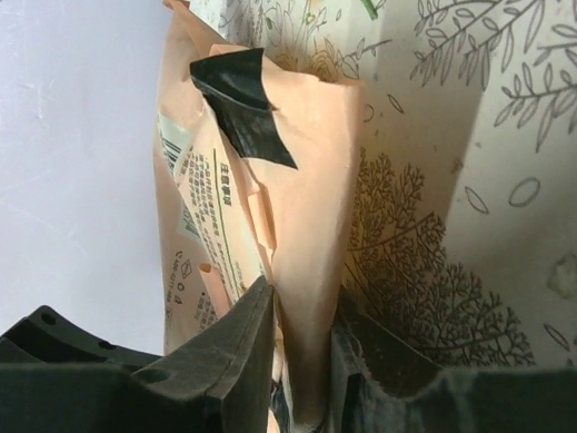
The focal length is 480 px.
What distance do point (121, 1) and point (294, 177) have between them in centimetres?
51.0

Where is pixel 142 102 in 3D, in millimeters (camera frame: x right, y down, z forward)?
(-176, -137, 588)

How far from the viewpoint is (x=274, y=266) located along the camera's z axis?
12.8 centimetres

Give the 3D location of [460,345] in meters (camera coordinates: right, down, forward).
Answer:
(0.037, 0.028, 0.101)

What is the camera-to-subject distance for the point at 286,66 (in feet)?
0.632

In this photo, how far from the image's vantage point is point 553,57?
0.076m

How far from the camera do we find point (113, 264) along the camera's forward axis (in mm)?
675

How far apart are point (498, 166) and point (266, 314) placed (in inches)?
2.40

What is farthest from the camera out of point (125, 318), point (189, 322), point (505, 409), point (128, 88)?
point (125, 318)

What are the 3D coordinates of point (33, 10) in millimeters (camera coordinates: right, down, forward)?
(-268, -217, 513)

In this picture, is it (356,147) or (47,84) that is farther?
(47,84)

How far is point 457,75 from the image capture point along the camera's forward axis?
0.097 metres

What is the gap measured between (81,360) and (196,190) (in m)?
0.111

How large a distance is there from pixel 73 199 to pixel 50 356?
1.382 feet

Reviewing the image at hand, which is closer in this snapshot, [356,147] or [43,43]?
[356,147]

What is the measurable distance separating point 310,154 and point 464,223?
3.7 cm

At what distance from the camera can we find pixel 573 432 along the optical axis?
0.098ft

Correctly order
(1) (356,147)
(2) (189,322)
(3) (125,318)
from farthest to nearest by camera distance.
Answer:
(3) (125,318)
(2) (189,322)
(1) (356,147)

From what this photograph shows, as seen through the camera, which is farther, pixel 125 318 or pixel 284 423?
pixel 125 318

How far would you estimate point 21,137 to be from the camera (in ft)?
1.853

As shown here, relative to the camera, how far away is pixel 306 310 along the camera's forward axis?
11.9 cm

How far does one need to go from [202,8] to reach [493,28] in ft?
1.010

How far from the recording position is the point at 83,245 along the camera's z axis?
0.648 m
